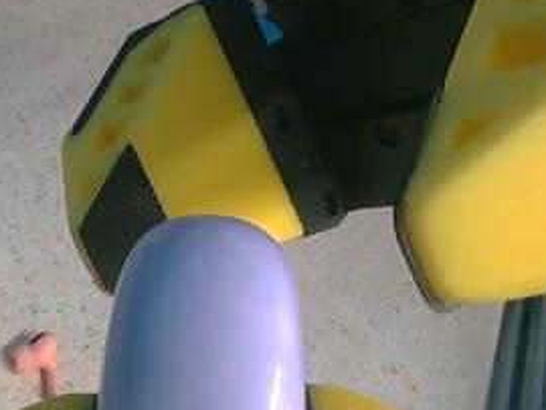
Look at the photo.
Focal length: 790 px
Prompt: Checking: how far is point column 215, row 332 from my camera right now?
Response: Somewhere near 7.2 cm.

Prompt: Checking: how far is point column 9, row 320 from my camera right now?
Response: Somewhere near 36.5 cm.

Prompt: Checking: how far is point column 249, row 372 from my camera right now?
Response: Somewhere near 7.1 cm.

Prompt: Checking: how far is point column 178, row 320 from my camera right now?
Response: Somewhere near 7.3 cm.

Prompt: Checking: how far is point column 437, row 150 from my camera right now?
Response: Somewhere near 9.6 cm.

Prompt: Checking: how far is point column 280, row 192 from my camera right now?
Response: Somewhere near 17.7 cm.

